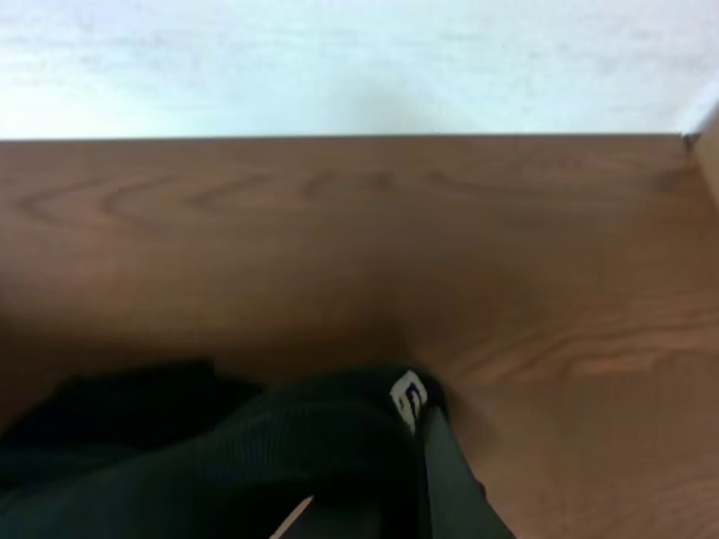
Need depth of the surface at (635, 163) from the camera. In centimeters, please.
The surface at (635, 163) sits about 64.9 cm away.
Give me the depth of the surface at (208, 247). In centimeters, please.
Approximately 58.2 cm.
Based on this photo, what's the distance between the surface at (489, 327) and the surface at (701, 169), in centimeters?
41.5 cm
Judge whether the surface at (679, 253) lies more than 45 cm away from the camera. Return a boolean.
True
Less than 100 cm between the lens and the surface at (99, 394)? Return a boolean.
True
